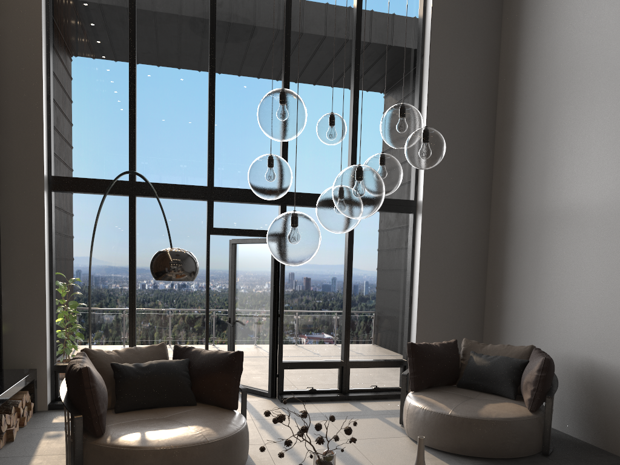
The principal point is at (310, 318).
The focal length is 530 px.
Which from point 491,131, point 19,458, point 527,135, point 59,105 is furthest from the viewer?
point 491,131

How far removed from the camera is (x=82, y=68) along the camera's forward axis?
5738 millimetres

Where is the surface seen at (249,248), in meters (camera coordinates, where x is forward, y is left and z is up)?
(6.75, 0.77, 0.89)

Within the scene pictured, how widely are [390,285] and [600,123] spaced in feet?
9.43

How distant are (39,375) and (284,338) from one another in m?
2.75

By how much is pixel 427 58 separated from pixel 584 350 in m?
3.91

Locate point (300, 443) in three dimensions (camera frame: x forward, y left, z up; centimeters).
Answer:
(489, 9, -115)

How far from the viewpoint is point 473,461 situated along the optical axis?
14.9 feet

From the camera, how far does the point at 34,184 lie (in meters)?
5.49

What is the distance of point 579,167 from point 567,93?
84 cm

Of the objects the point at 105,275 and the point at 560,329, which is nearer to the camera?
the point at 560,329

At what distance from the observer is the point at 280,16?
619cm

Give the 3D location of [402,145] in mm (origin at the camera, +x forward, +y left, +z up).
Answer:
(2670, -465, 875)

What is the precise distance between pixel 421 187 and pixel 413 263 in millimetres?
941

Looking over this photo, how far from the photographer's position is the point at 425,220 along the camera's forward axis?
6585mm

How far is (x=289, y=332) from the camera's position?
6.57 m

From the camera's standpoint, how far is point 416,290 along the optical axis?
668cm

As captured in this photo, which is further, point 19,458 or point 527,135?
point 527,135

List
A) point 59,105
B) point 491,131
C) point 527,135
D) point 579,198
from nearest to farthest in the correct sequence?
point 579,198 → point 59,105 → point 527,135 → point 491,131

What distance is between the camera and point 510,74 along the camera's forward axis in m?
6.42

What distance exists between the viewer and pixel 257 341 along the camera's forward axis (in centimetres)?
673

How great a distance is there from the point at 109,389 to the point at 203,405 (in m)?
0.77

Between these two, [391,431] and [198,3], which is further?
[198,3]
